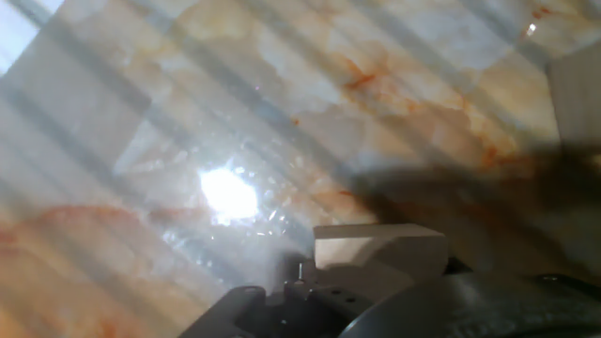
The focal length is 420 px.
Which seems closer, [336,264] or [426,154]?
[336,264]

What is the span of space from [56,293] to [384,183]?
20.5 cm

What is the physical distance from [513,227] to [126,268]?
0.770 ft

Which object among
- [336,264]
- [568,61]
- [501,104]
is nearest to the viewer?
[336,264]

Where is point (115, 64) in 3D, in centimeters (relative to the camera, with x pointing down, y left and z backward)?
(-6.4, 11.5, -25.7)

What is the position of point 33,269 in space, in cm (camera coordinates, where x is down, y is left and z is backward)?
(5.8, 16.0, -24.9)

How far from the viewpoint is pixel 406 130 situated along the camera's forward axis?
26.3 cm

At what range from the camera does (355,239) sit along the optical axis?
177 millimetres

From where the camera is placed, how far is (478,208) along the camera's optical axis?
0.860ft

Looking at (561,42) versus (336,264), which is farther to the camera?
(561,42)

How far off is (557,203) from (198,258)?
0.22 meters

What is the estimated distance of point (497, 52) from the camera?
267 millimetres

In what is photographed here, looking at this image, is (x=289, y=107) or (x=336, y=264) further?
(x=289, y=107)

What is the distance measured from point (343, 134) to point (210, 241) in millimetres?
103

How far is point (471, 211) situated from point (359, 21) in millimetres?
137

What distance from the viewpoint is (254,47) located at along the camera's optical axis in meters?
0.26

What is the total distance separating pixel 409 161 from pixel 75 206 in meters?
0.20

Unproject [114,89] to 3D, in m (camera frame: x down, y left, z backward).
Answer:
(-0.049, 0.116, -0.256)

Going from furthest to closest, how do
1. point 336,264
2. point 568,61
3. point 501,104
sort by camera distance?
point 501,104 > point 568,61 > point 336,264

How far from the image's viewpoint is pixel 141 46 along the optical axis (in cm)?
25.9

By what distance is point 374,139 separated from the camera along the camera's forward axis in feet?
0.86

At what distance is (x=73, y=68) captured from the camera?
25.6cm

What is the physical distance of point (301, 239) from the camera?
0.843 ft
